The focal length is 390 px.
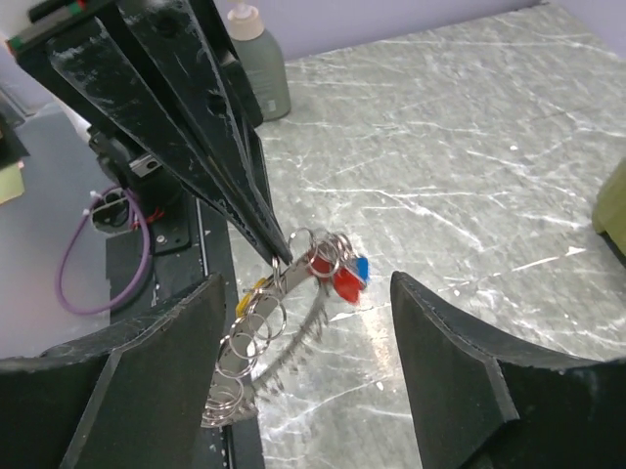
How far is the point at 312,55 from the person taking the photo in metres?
0.76

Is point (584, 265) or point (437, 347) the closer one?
point (437, 347)

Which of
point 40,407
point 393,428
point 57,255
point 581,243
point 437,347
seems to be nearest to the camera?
point 40,407

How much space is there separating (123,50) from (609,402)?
16.4cm

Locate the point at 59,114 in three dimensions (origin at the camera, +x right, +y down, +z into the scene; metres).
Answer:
(-0.466, -0.210, 0.678)

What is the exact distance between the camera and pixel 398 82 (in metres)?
0.66

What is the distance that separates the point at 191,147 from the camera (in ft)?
0.53

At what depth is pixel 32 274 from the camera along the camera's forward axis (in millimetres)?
509

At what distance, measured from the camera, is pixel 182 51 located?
14.0cm

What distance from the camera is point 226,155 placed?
6.49 inches

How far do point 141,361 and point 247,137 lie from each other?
0.14m

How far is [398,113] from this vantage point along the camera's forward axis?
0.62 metres

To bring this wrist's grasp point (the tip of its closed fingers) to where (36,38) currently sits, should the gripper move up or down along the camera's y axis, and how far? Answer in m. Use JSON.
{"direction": "up", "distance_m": 0.084}

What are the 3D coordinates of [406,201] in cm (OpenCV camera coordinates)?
(11.9, -4.3, 53.0)

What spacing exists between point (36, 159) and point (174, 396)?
695mm

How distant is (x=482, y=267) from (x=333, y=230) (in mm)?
193

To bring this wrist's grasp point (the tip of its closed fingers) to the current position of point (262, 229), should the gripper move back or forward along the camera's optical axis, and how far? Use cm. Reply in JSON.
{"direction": "forward", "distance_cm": 3.1}

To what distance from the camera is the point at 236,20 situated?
0.51 meters

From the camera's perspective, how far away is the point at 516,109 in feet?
1.99

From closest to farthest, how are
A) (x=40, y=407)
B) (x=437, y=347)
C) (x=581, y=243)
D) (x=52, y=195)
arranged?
(x=40, y=407) < (x=437, y=347) < (x=581, y=243) < (x=52, y=195)

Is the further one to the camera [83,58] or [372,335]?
[372,335]

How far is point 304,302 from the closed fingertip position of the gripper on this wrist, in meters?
0.32

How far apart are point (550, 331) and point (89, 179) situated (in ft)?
2.18

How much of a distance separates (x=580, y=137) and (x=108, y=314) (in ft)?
2.30

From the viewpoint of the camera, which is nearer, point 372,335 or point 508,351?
point 508,351

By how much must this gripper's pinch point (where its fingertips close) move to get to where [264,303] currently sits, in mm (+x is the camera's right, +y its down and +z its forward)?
(-22, 16, 41)

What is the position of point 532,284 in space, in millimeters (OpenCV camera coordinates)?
(253, 62, 454)
